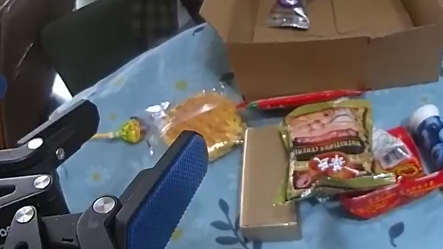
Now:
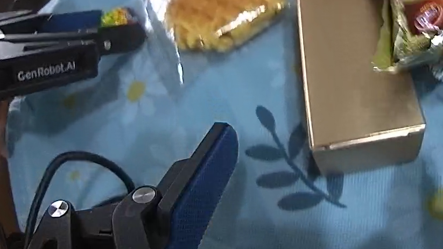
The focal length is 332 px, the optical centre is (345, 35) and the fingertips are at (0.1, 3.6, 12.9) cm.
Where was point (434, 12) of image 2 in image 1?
[305, 178]
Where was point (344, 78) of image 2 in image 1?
[264, 192]
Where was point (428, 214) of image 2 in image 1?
out of view
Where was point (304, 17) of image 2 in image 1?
[247, 156]
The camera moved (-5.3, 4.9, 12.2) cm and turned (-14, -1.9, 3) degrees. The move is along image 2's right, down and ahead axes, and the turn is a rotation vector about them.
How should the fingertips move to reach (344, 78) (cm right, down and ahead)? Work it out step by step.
Match in image 1: (264, 192)
Lens distortion: too large to triangulate
Estimated depth ≈ 13.6 cm
Right of the camera = (x - centre x) × depth / focal length = (344 - 345) × 13.6 / 332 = 0.0 cm
Down from the camera = (y - centre y) × depth / focal length = (78 - 35) × 13.6 / 332 = 1.8 cm
From the fingertips = (right, down, depth) - fingertips = (0.0, 1.8, 13.6) - (0.1, 3.6, 12.9) = (-0.1, -1.8, 0.7) cm
Between the fingers? maybe
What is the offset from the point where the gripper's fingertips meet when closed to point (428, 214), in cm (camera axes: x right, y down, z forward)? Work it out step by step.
Match in image 1: out of view, so can't triangulate
Estimated depth ≈ 12.7 cm
Right of the camera ≈ 3.6 cm
Down from the camera ≈ 7.9 cm
From the fingertips = (right, down, depth) - fingertips = (3.6, 7.9, 12.7) - (0.1, 3.6, 12.9) = (3.5, 4.3, -0.2) cm
Between the fingers? no
